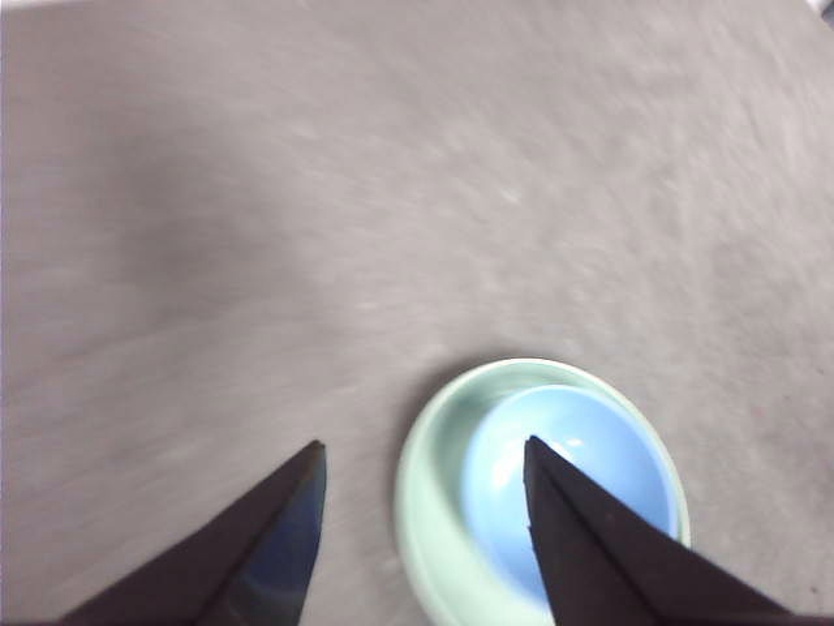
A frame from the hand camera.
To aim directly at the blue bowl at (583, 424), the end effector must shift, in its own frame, down.
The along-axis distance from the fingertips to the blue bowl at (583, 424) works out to 9.7 in.
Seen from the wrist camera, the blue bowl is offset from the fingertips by 4.1 in right.
